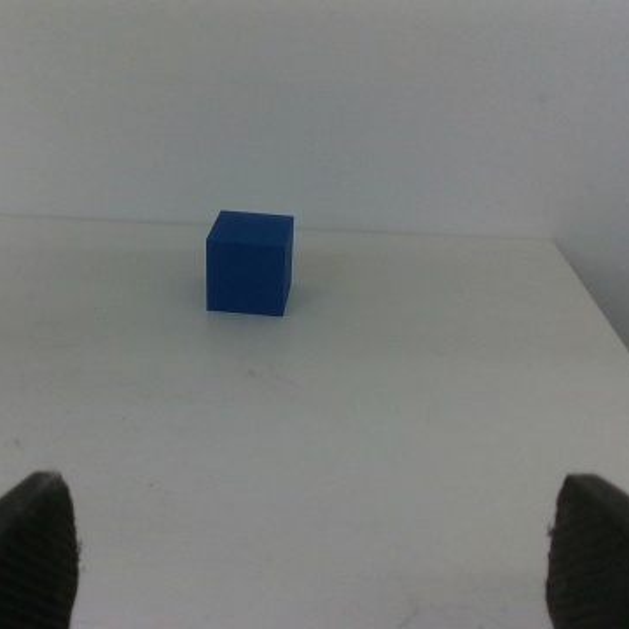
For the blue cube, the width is 5 cm.
